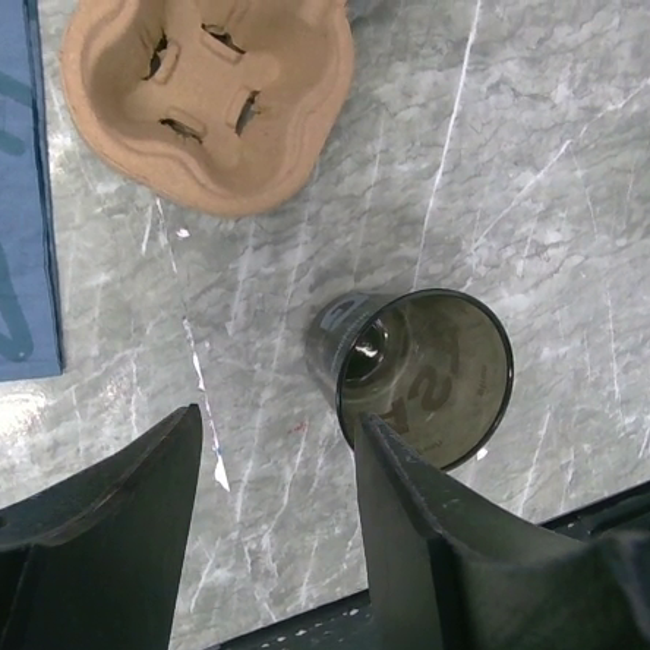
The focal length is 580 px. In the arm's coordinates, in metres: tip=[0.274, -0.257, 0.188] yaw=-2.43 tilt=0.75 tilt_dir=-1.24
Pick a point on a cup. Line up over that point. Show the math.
Cup: pixel (420, 359)
Going straight down, the gripper lands at: (184, 326)
Gap right in the picture ≈ 0.131 m
Gap up in the picture ≈ -0.019 m
Picture right, in the arm's axes = (cos(yaw), sin(yaw)) = (cos(-2.43), sin(-2.43)) = (-0.757, -0.653)
Picture up, in the arm's axes = (-sin(yaw), cos(yaw)) = (0.653, -0.757)
Move = gap right · picture right + gap up · picture up = 0.131 · (-0.757, -0.653) + (-0.019) · (0.653, -0.757) = (-0.112, -0.071) m
Goal = tip + move = (0.274, -0.257) + (-0.112, -0.071) = (0.162, -0.328) m
Length of the move = √((-0.112)² + (-0.071)²) = 0.133 m
Lined up before the move (within 0.02 m)? 0.133 ≥ 0.02, so no
